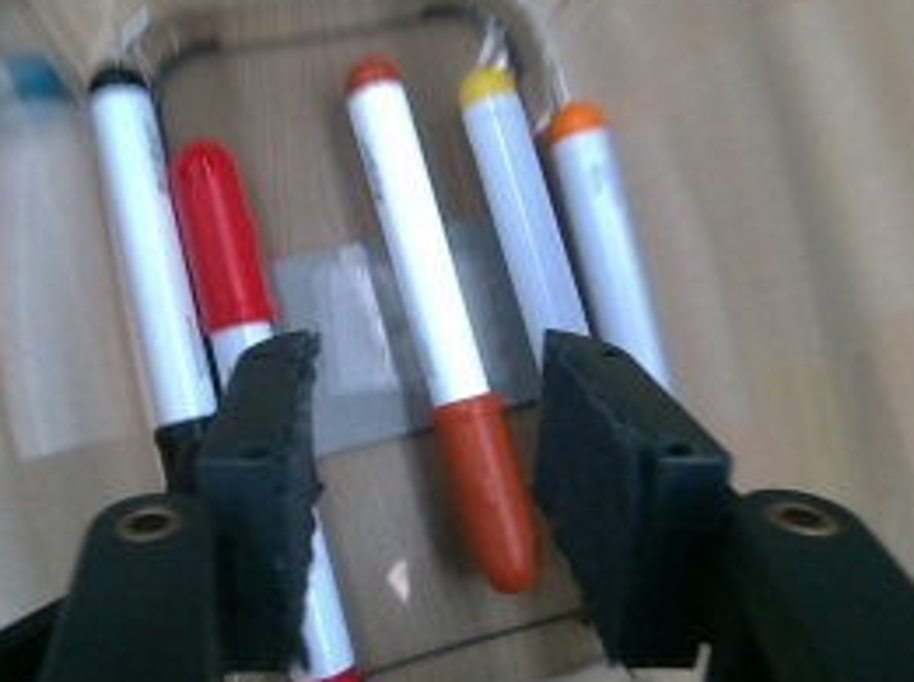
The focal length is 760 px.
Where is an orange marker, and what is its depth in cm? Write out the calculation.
Location: (471, 414)
Edges: (363, 63), (516, 587)
Size in the image = √((516 − 363)² + (587 − 63)²) = 546 px
Physical size ≈ 13.9 cm
Distance = focal length × physical size / size in the image = 760 × 13.9 / 546 = 19.3 cm
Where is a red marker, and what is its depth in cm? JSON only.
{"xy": [218, 236], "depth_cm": 18.0}
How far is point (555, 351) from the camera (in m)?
0.099
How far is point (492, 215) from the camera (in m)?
0.208
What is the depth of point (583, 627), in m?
0.196
